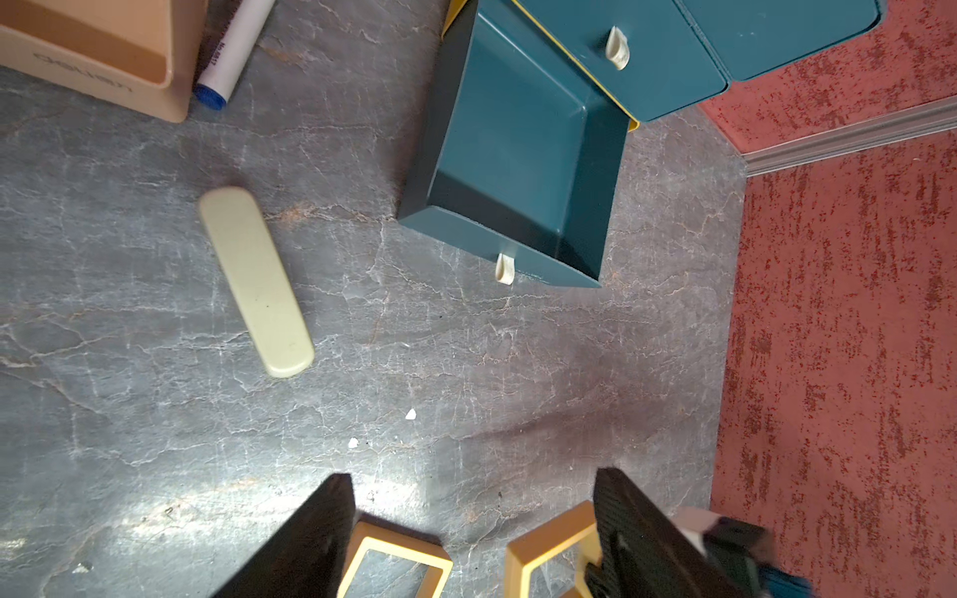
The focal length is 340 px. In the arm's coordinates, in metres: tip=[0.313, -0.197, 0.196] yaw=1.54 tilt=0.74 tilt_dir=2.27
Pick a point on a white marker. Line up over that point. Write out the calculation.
White marker: at (221, 73)
Where the gripper would land: (334, 369)
Error right in the picture ≈ -0.066 m
Error up in the picture ≈ 0.174 m
Picture right, in the arm's axes = (cos(yaw), sin(yaw)) = (cos(1.54), sin(1.54)) = (0.031, 1.000)
Picture up, in the arm's axes = (-sin(yaw), cos(yaw)) = (-1.000, 0.031)
Move = error right × picture right + error up × picture up = -0.066 × (0.031, 1.000) + 0.174 × (-1.000, 0.031) = (-0.176, -0.061) m
New position = tip + move = (0.313, -0.197) + (-0.176, -0.061) = (0.137, -0.258) m
Distance to move = √((-0.176)² + (-0.061)²) = 0.186 m
Lined up to begin with (within 0.02 m)? 0.186 ≥ 0.02, so no
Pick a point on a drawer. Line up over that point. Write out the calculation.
Drawer: at (513, 175)
Where the gripper would land: (334, 369)
Error right in the picture ≈ 0.166 m
Error up in the picture ≈ 0.162 m
Picture right, in the arm's axes = (cos(yaw), sin(yaw)) = (cos(1.54), sin(1.54)) = (0.031, 1.000)
Picture up, in the arm's axes = (-sin(yaw), cos(yaw)) = (-1.000, 0.031)
Move = error right × picture right + error up × picture up = 0.166 × (0.031, 1.000) + 0.162 × (-1.000, 0.031) = (-0.157, 0.171) m
New position = tip + move = (0.313, -0.197) + (-0.157, 0.171) = (0.156, -0.026) m
Distance to move = √((-0.157)² + 0.171²) = 0.232 m
Lined up to begin with (within 0.02 m)? 0.232 ≥ 0.02, so no
